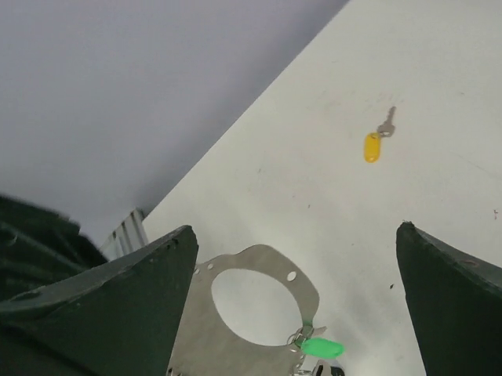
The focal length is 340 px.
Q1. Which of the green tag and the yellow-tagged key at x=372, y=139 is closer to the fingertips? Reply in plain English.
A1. The fingertips lie closer to one of the yellow-tagged key at x=372, y=139 and the green tag: the green tag.

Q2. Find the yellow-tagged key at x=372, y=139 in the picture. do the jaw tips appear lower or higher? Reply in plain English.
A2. The jaw tips are lower in the picture.

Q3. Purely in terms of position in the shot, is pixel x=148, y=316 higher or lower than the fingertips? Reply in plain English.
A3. In the shot, pixel x=148, y=316 appears lower than the fingertips.

